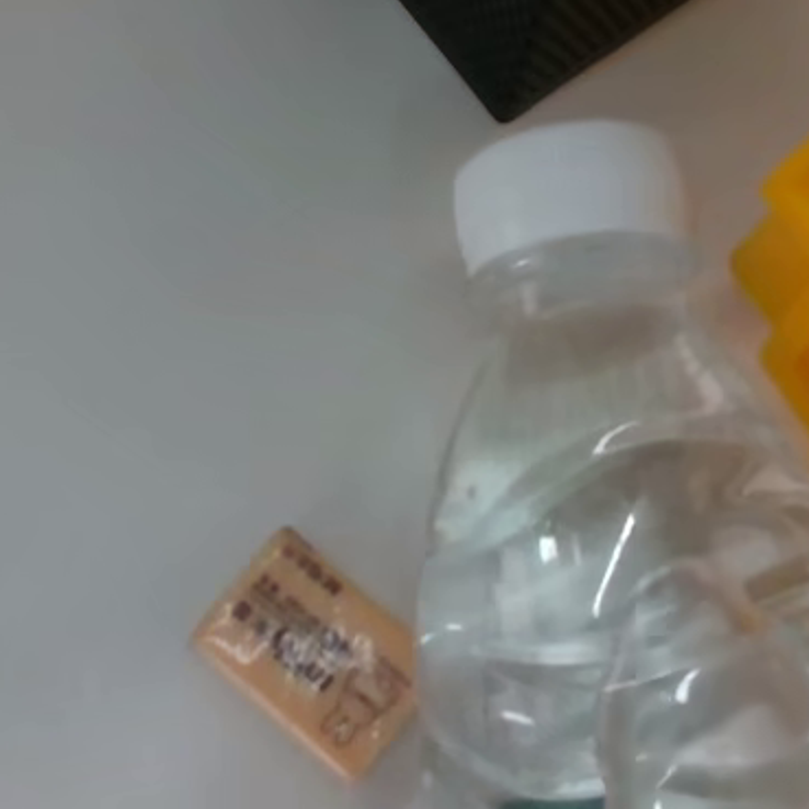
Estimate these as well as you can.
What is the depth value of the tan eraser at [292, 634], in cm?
19.4
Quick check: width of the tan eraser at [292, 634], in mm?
21
